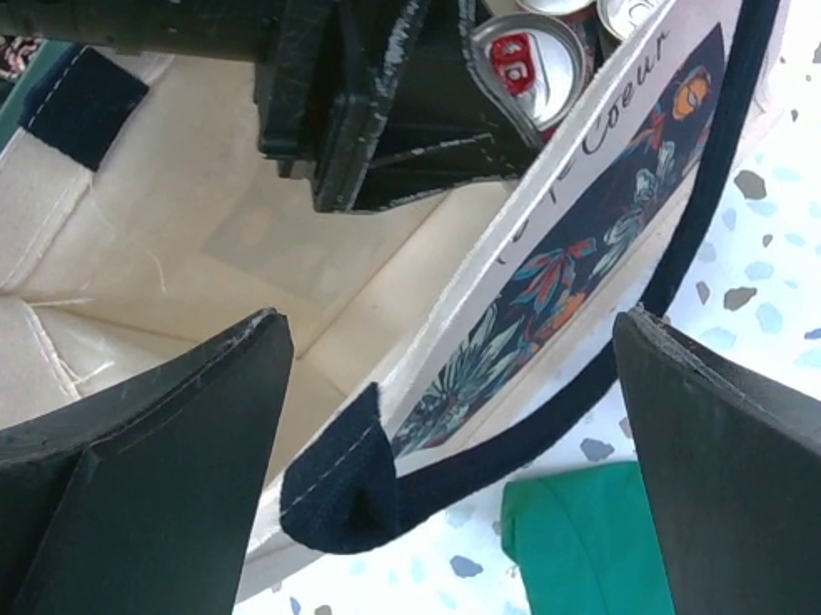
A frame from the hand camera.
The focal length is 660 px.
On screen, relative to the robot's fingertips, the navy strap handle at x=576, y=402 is lower.
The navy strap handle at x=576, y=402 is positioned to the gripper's right.
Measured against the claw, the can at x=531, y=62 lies right.
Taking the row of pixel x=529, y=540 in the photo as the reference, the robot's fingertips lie above it.
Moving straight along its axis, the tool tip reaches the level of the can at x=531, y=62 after 12cm.
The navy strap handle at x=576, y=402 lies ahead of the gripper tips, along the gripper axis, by 4cm.
